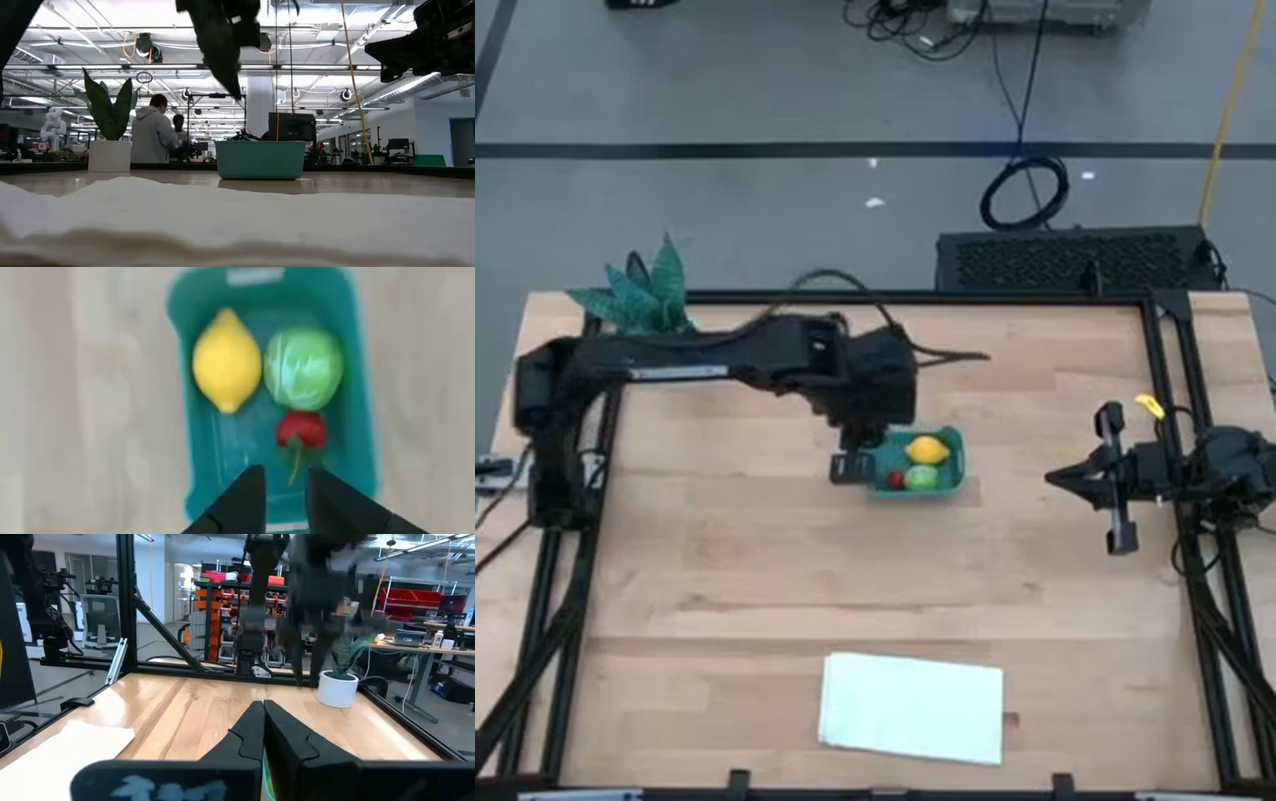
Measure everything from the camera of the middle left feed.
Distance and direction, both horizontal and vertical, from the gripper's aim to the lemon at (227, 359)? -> Go 2.5 centimeters to the left and 1.8 centimeters up.
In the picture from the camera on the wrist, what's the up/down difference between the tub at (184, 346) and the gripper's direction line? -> Nudge it 2.3 centimeters up.
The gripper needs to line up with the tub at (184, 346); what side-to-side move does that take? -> From here, 5.0 centimeters to the left.
